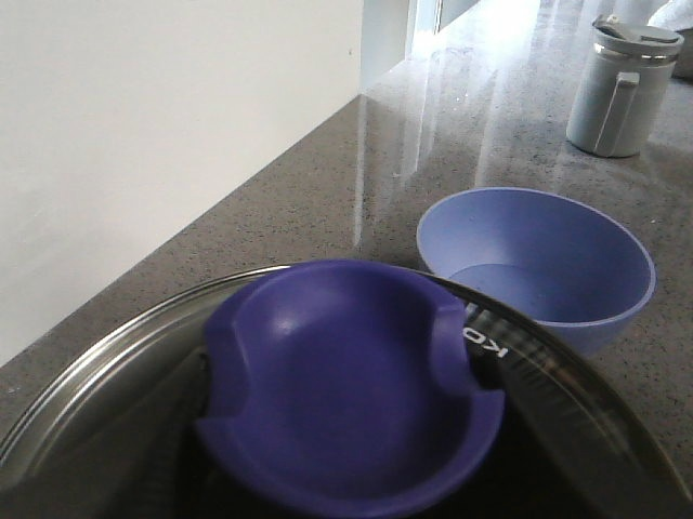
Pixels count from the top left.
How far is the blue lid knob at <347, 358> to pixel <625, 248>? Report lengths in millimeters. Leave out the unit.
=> 347
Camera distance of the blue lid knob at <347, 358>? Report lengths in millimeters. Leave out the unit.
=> 109
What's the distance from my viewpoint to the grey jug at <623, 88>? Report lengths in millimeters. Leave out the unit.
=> 562
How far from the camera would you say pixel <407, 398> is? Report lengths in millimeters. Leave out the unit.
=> 101
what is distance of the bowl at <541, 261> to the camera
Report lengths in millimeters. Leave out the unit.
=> 431
